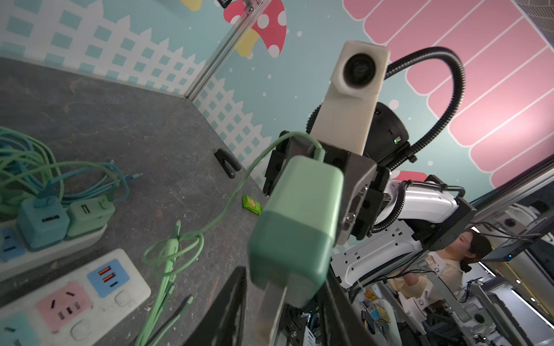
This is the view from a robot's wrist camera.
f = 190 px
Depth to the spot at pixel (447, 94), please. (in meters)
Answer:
0.618 meters
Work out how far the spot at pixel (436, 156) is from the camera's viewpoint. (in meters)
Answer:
0.650 meters
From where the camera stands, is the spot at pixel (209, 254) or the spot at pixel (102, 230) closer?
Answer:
The spot at pixel (102, 230)
